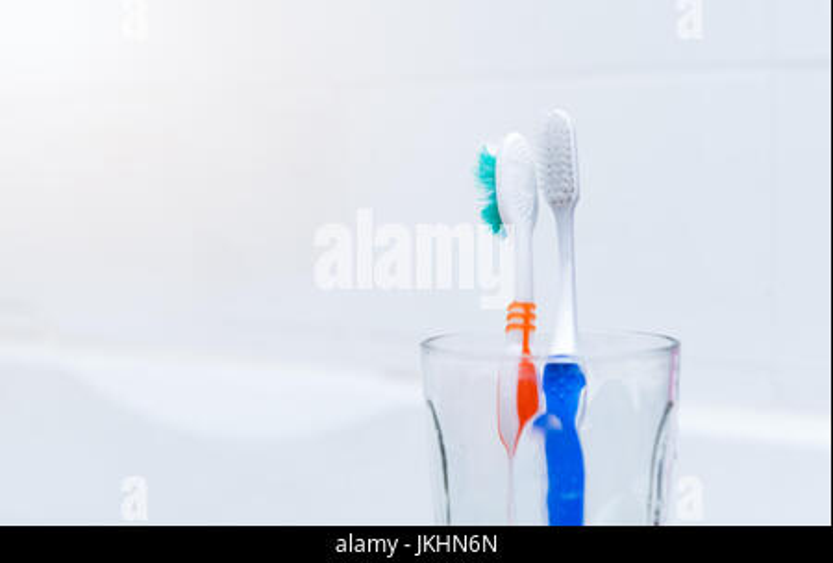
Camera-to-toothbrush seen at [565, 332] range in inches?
19.5
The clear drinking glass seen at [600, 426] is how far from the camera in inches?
18.5
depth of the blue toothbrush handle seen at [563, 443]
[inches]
18.2
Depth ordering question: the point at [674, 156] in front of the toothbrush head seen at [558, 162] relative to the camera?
no
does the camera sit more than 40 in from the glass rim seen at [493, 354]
no
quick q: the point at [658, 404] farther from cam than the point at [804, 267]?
no
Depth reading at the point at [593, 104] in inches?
30.3
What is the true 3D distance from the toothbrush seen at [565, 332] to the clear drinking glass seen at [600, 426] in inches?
1.5
